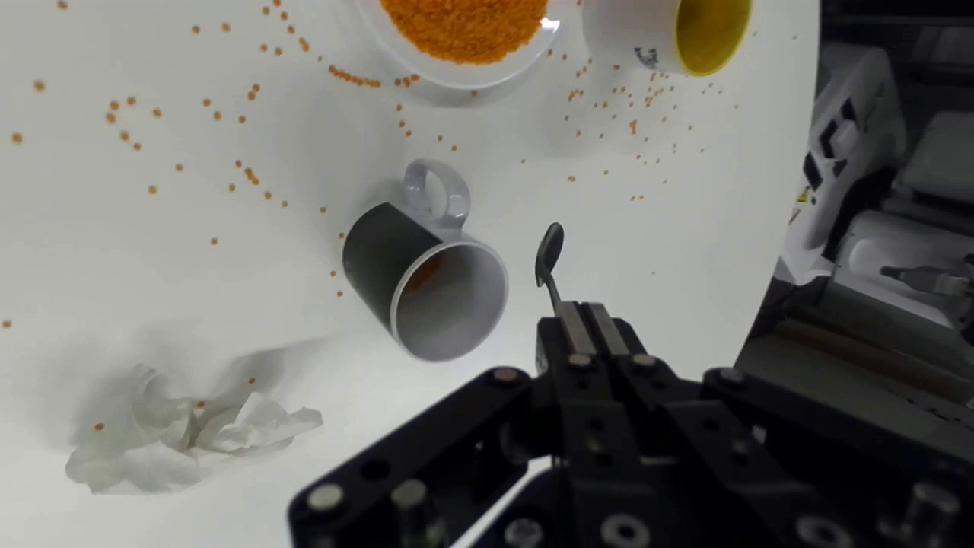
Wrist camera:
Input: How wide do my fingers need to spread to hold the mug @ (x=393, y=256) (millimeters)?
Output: Approx. 81 millimeters
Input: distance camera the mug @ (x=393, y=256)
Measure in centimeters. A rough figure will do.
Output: Approx. 33 centimeters
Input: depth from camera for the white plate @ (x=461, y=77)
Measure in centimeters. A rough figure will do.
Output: Approx. 37 centimeters
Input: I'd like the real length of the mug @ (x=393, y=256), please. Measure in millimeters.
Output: Approx. 123 millimeters
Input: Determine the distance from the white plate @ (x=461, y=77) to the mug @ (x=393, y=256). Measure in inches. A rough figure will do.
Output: Approx. 6 inches
